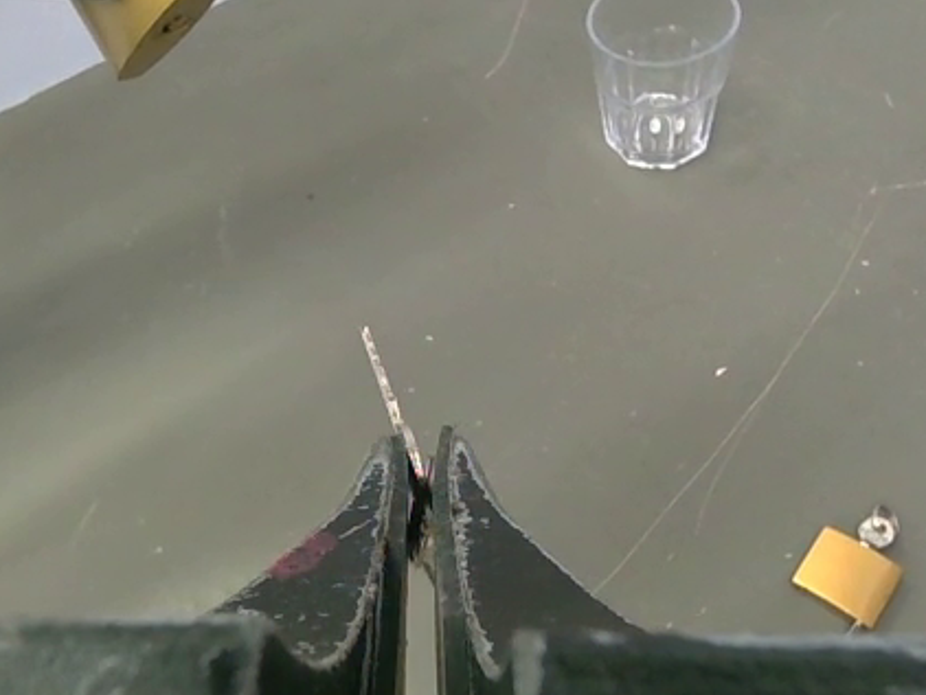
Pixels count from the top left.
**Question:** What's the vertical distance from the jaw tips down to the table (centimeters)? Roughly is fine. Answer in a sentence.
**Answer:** To bring its tips level with the table, the hand must descend 27 centimetres.

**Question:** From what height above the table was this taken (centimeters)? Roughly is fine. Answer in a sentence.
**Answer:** The camera is 40 centimetres above the table.

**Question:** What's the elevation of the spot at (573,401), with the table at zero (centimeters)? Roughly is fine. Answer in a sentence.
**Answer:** Measured up from the table, the spot at (573,401) is at 0 centimetres.

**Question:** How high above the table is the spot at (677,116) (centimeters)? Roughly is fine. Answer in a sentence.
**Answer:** Measured up from the table, the spot at (677,116) is at 4 centimetres.

